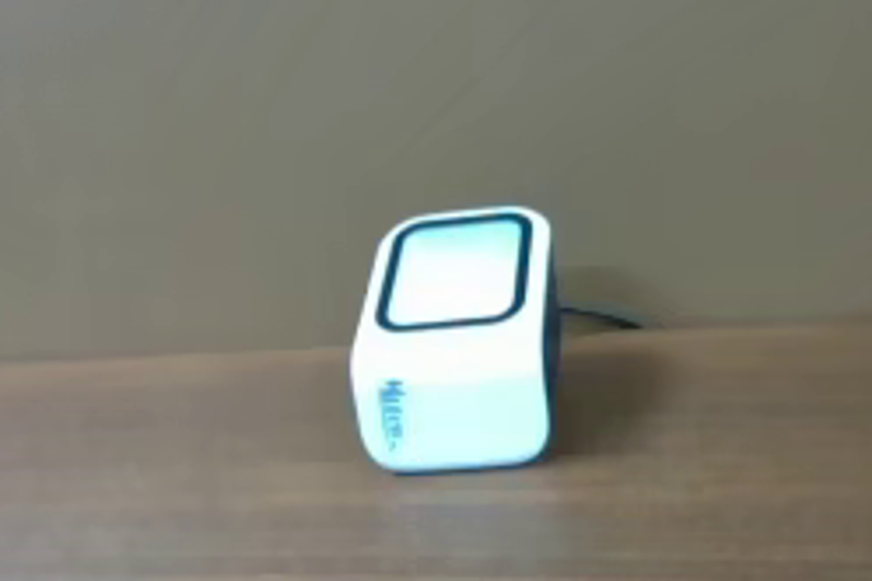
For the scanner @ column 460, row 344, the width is 94 millimeters.
